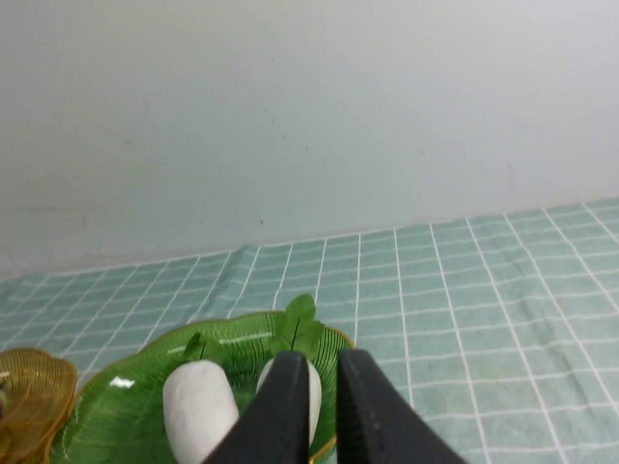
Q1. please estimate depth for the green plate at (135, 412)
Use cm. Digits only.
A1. 51.9

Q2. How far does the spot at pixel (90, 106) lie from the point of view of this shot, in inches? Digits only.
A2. 30.9

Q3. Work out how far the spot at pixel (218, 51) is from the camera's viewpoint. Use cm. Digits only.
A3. 73.1

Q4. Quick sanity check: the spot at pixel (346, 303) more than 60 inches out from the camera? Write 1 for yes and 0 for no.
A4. 0

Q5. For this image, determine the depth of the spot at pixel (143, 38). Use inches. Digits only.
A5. 28.9

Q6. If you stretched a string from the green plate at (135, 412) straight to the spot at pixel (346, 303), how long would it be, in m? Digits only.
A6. 0.250

